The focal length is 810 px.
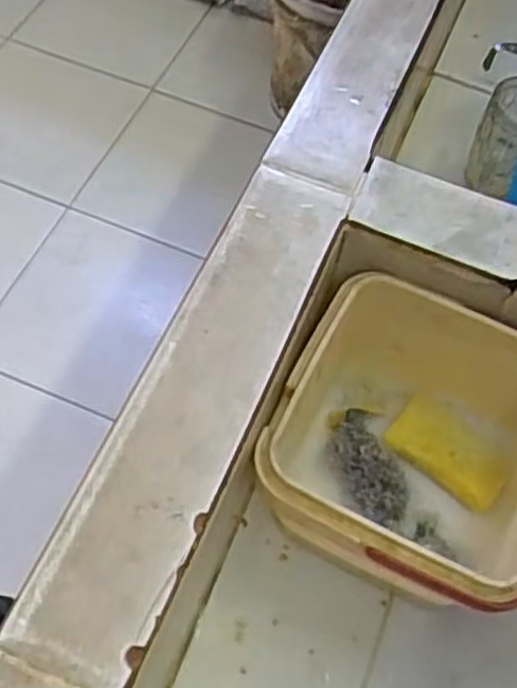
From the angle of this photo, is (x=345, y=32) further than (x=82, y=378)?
No

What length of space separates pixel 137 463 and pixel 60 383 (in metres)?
1.15

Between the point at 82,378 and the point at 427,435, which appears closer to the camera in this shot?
the point at 427,435

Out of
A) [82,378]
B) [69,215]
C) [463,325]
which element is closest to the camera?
[463,325]

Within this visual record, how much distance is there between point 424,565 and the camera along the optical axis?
55.5 centimetres

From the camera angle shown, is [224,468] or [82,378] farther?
[82,378]

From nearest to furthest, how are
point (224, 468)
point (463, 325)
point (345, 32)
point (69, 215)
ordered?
1. point (224, 468)
2. point (463, 325)
3. point (345, 32)
4. point (69, 215)

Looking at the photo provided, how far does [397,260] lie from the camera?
644 millimetres

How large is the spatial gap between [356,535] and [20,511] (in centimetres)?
109.5

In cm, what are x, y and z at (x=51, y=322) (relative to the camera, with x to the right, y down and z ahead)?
(-43.3, -4.8, 169.1)

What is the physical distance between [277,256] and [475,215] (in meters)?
0.17

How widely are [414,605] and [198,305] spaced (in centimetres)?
33.2

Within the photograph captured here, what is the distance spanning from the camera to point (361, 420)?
719 millimetres

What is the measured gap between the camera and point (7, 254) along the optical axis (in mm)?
1802

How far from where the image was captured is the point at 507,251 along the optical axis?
2.084 feet

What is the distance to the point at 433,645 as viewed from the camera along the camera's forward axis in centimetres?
69.6

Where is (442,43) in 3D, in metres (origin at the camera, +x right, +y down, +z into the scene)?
(0.235, -0.384, 1.010)

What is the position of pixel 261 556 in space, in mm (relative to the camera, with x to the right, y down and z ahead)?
(2, 183, 711)

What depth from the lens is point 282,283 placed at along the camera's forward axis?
1.955ft

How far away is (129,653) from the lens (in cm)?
46.8

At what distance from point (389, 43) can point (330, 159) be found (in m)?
0.15

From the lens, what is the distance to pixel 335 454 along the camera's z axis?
687mm

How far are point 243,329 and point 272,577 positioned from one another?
0.806 ft
